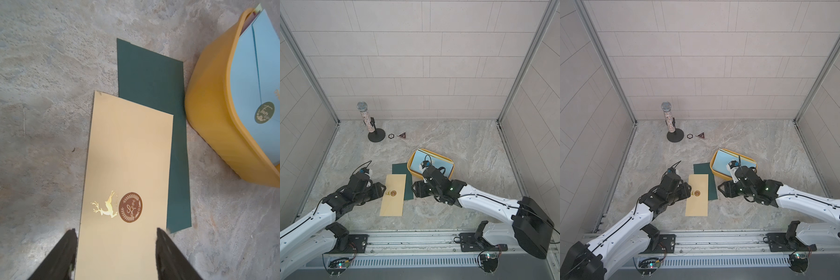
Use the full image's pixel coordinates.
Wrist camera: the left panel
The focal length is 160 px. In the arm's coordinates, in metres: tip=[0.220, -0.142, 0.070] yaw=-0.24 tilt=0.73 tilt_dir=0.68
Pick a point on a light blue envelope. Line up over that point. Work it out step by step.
Light blue envelope: pixel (277, 97)
Where the gripper would land: (87, 207)
Error right in the picture ~ 0.258 m
Error up in the picture ~ 0.124 m
Picture right, in the arm's axes = (cos(yaw), sin(yaw)) = (cos(-0.24), sin(-0.24)) = (0.971, -0.238)
Picture up, in the arm's axes = (-sin(yaw), cos(yaw)) = (0.238, 0.971)
Move = error right * picture right + error up * picture up = 0.258 * (0.971, -0.238) + 0.124 * (0.238, 0.971) = (0.280, 0.059) m
Target = tip + move = (0.220, -0.142) + (0.280, 0.059) = (0.500, -0.083) m
Length of the move = sqrt(0.280**2 + 0.059**2) = 0.286 m
Lined up before the move (within 0.02 m)? 0.286 >= 0.02, so no
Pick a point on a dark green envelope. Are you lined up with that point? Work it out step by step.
Dark green envelope: pixel (151, 78)
Where the gripper would land: (87, 207)
Error right in the picture ~ 0.079 m
Error up in the picture ~ 0.137 m
Picture right, in the arm's axes = (cos(yaw), sin(yaw)) = (cos(-0.24), sin(-0.24)) = (0.971, -0.238)
Picture up, in the arm's axes = (-sin(yaw), cos(yaw)) = (0.238, 0.971)
Move = error right * picture right + error up * picture up = 0.079 * (0.971, -0.238) + 0.137 * (0.238, 0.971) = (0.109, 0.114) m
Target = tip + move = (0.220, -0.142) + (0.109, 0.114) = (0.329, -0.028) m
Length of the move = sqrt(0.109**2 + 0.114**2) = 0.158 m
Lined up (within 0.02 m)? 0.158 >= 0.02, so no
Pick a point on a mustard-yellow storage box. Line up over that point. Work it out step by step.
Mustard-yellow storage box: pixel (209, 109)
Where the gripper would land: (87, 207)
Error right in the picture ~ 0.134 m
Error up in the picture ~ 0.097 m
Picture right, in the arm's axes = (cos(yaw), sin(yaw)) = (cos(-0.24), sin(-0.24)) = (0.971, -0.238)
Picture up, in the arm's axes = (-sin(yaw), cos(yaw)) = (0.238, 0.971)
Move = error right * picture right + error up * picture up = 0.134 * (0.971, -0.238) + 0.097 * (0.238, 0.971) = (0.153, 0.062) m
Target = tip + move = (0.220, -0.142) + (0.153, 0.062) = (0.373, -0.080) m
Length of the move = sqrt(0.153**2 + 0.062**2) = 0.165 m
Lined up before the move (within 0.02 m)? 0.165 >= 0.02, so no
